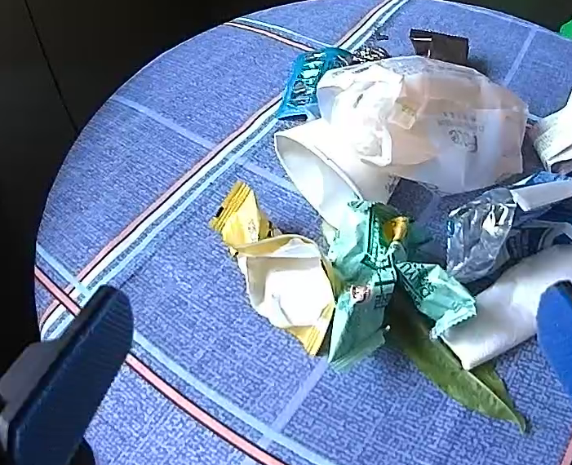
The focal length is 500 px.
Q1. Is the camera more than 40 cm away from the spot at 69,119?
A1. yes

Q2. If I drew a straight line from the spot at 325,366 to the spot at 238,97, how long would it be? Answer in centimeters. Round it.
A2. It comes to 26 cm.

Q3. Where along the depth axis is the spot at 203,378, counting from the camera? Answer in centimeters. Round it.
A3. Roughly 28 cm from the viewpoint.

Q4. How far off is the spot at 534,321 from whoever took this picture? Answer in centimeters. Round it.
A4. 27 cm.

Q5. When you look at this picture and think about how far things are from the camera, which would you say is nearer, the spot at 238,97 or the spot at 288,205?
A5. Looks like the spot at 288,205.

